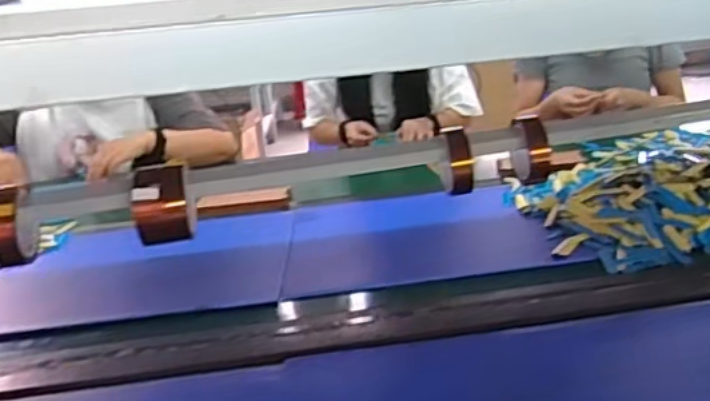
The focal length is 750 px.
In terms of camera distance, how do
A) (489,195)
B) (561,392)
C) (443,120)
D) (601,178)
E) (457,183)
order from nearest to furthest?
(561,392)
(457,183)
(601,178)
(489,195)
(443,120)

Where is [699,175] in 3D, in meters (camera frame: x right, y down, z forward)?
(0.579, -0.039, 1.194)

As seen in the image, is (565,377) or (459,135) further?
(459,135)

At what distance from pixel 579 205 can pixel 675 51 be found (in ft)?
2.599

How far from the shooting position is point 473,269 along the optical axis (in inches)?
46.22

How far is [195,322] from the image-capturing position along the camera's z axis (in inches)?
42.58

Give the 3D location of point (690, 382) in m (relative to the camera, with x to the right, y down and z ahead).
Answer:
(0.364, 0.195, 0.801)

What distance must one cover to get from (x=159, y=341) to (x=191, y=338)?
0.132ft

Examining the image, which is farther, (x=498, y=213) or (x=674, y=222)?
(x=498, y=213)

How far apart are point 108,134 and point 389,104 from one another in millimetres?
664

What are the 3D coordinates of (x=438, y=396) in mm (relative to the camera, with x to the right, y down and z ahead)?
(104, 223, 911)

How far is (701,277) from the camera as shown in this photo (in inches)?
40.62

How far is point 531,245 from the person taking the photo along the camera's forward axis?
1192 mm

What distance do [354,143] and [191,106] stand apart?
0.391 meters

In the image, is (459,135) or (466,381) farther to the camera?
(459,135)

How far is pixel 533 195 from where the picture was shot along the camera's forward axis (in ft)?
4.362

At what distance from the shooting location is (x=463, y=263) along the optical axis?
1206 millimetres

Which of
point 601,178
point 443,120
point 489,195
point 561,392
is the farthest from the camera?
point 443,120

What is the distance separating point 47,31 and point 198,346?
2.091 ft

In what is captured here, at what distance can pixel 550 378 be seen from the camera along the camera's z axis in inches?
35.05

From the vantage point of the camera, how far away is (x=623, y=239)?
113.5 centimetres

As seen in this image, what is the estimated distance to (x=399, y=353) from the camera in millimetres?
957

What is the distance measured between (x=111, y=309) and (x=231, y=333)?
10.33 inches
